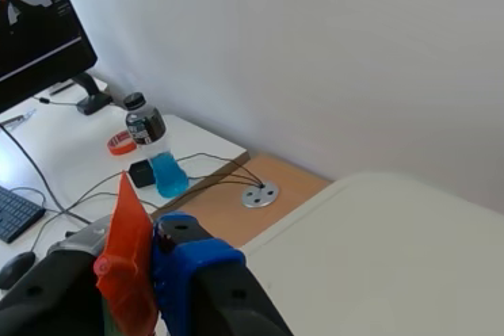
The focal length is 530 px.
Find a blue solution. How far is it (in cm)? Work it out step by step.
Location: (171, 179)
Endpoints: (158, 155), (178, 195)
Apparent size = sqrt((178 - 158)**2 + (195 - 155)**2) = 45 px
Actual size ~ 9.1 cm
Distance from the camera = focal length * actual size / apparent size = 530 * 9.1 / 45 = 107.2 cm
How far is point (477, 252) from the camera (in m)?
0.480
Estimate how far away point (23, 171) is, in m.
1.429
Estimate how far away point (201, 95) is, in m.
1.237
